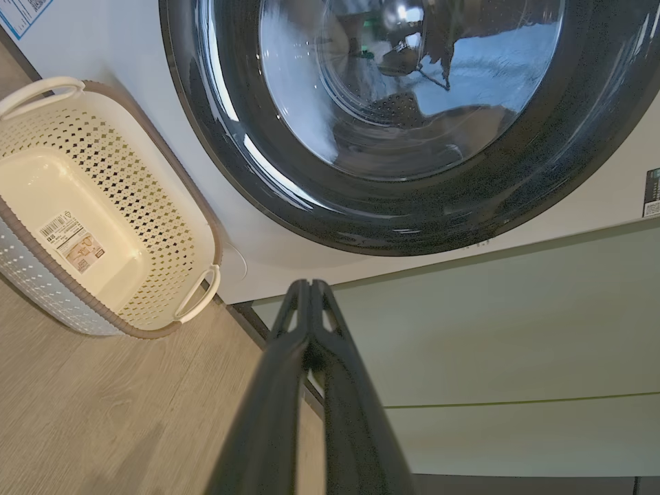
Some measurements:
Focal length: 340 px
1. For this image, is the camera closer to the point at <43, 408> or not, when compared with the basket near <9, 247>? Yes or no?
no
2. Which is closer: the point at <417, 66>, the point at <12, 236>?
The closer one is the point at <12, 236>.
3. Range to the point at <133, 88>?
I'd say 420mm.
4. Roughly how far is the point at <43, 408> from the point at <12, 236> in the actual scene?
I'd say 230mm.
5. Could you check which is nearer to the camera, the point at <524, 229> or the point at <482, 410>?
Going with the point at <524, 229>.
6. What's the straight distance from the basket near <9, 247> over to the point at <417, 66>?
About 472mm, straight-line.
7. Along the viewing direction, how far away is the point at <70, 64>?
It's about 414mm away.
